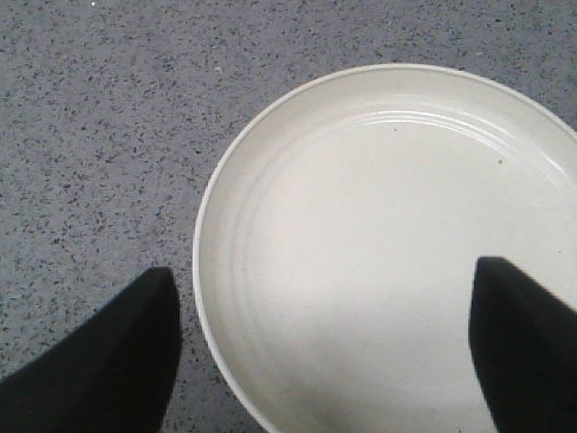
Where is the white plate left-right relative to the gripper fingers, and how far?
2 cm to the right

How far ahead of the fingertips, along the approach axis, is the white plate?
approximately 16 cm

